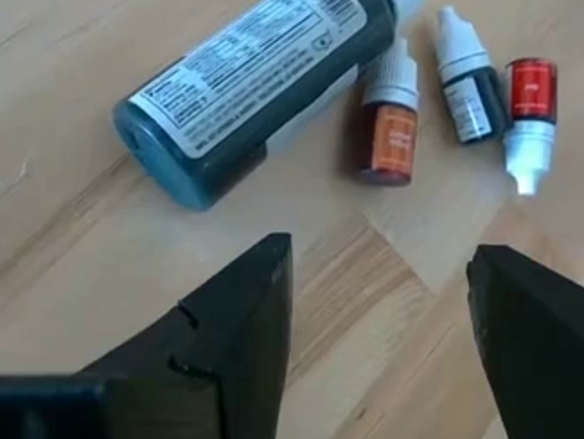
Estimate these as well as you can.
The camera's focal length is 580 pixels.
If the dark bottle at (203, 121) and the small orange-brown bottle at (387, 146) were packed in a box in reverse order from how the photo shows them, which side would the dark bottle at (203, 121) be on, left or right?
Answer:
right
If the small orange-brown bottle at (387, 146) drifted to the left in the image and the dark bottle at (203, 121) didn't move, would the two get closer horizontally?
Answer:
yes
